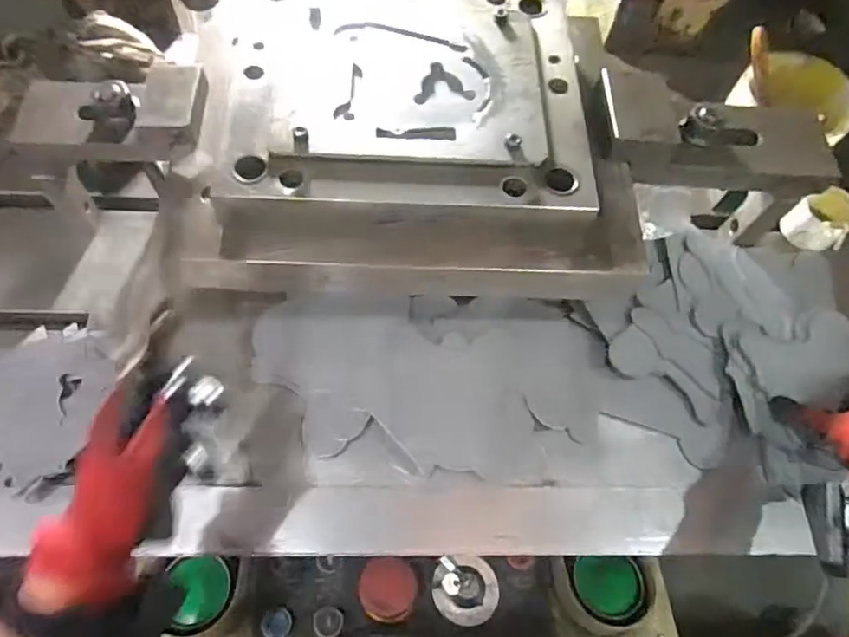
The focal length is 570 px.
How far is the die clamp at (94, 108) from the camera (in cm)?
55.3
